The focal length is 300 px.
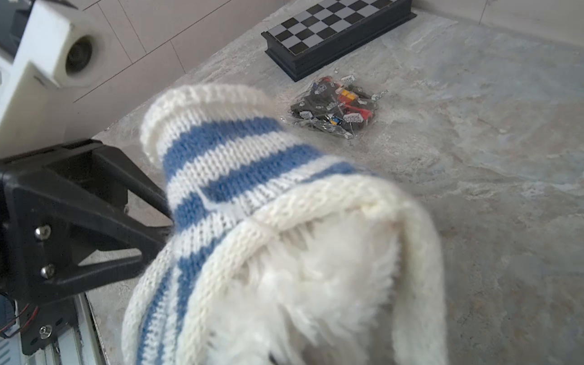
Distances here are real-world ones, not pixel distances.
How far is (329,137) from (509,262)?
240 millimetres

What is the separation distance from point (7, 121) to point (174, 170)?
11.5cm

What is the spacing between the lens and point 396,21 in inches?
23.16

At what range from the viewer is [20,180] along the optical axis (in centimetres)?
11.7

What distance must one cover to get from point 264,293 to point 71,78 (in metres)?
0.14

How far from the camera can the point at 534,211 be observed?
0.37 meters

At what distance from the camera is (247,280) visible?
0.246 ft

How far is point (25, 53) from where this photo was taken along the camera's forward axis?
12.0 centimetres

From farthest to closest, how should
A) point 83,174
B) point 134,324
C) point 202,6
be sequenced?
1. point 202,6
2. point 83,174
3. point 134,324

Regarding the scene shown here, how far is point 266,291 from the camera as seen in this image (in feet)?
0.24

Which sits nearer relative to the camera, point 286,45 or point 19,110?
point 19,110

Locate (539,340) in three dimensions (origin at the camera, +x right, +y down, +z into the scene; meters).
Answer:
(0.205, 0.126, 0.300)

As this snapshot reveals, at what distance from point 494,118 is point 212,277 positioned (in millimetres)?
470

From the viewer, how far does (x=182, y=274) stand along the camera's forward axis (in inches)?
3.03

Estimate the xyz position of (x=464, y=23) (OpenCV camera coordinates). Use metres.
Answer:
(0.273, -0.243, 0.564)

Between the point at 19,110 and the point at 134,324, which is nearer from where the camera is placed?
the point at 134,324

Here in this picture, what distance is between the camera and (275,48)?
22.90 inches

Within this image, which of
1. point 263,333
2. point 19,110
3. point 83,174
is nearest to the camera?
point 263,333

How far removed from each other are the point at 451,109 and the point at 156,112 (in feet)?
1.50

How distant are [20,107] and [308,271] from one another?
6.21 inches

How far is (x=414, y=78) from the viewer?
1.669ft

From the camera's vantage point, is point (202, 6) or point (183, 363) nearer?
point (183, 363)

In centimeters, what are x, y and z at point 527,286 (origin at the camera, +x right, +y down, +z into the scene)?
(21.2, 9.1, 32.5)
